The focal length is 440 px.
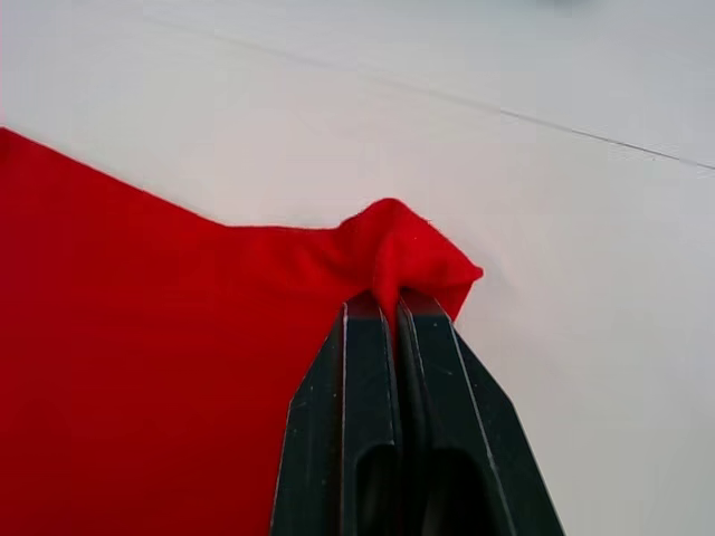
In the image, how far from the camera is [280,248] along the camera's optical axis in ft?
0.429

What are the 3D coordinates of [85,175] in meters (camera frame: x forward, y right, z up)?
(0.173, -0.109, 0.035)

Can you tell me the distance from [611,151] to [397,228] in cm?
12.4

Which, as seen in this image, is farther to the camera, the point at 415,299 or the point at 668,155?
the point at 668,155

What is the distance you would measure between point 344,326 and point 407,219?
4.5cm

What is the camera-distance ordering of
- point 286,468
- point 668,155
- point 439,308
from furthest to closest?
point 668,155, point 439,308, point 286,468

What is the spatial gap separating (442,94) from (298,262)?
122 mm

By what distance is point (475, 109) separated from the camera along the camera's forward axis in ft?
0.633

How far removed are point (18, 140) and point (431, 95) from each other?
183 mm

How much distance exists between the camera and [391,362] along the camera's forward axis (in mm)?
66

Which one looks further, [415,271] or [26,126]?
[26,126]

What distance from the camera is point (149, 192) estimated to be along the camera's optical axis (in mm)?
165

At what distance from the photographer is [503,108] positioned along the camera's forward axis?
7.60 inches

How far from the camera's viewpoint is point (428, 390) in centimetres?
6.1

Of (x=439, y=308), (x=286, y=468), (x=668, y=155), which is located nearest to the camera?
(x=286, y=468)

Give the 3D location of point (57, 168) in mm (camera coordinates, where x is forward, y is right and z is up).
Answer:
(176, -122, 39)

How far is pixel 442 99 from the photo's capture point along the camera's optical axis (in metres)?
0.197

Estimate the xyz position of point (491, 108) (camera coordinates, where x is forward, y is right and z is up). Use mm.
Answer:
(193, 59, 69)

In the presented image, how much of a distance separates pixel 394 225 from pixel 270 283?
41mm

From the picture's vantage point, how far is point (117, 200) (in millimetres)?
164

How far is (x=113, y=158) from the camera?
17.9 cm

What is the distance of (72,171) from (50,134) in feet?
0.103
